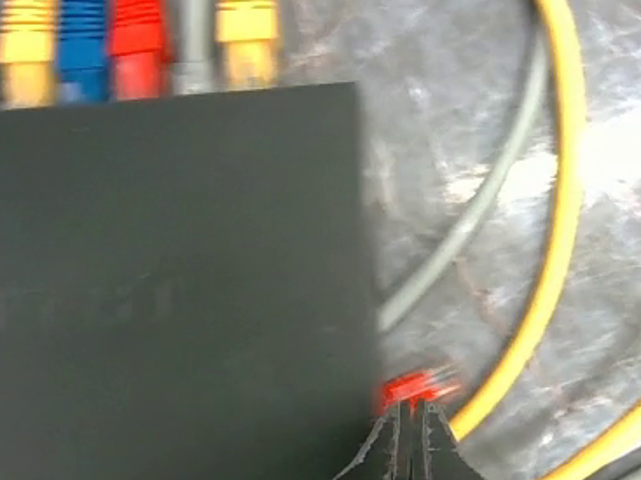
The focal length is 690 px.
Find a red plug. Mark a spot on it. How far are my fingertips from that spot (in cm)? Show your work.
Where the fingertips would meet: pixel (412, 420), depth ≈ 14.9 cm
Red plug: pixel (140, 44), depth ≈ 17.1 cm
Forward = object depth − fingertip depth = 17.1 − 14.9 = 2.2 cm
Right of the fingertips ≈ -6.9 cm
Down from the fingertips ≈ -9.2 cm
Straight-line distance = √(forward² + right² + down²) = √(2.2² + (-6.9)² + (-9.2)²) = 11.7 cm
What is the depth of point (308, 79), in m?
0.192
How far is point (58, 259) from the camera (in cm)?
16.1
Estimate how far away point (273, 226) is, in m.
0.158
